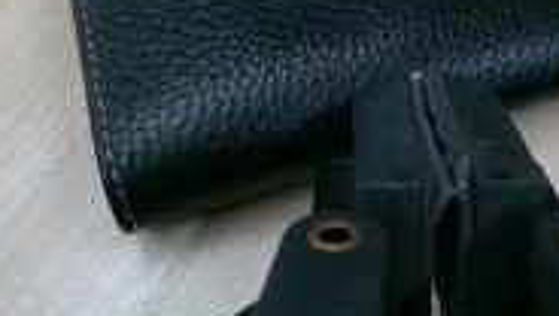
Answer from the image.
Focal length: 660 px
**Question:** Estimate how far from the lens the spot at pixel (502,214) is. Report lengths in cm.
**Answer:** 7.1

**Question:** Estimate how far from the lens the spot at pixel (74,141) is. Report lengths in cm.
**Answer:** 13.0

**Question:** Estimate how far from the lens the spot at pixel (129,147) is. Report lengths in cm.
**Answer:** 10.8

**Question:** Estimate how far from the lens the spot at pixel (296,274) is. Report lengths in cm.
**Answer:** 6.3

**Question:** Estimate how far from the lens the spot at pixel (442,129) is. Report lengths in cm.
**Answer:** 8.4

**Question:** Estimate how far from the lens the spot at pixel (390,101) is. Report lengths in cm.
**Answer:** 9.0

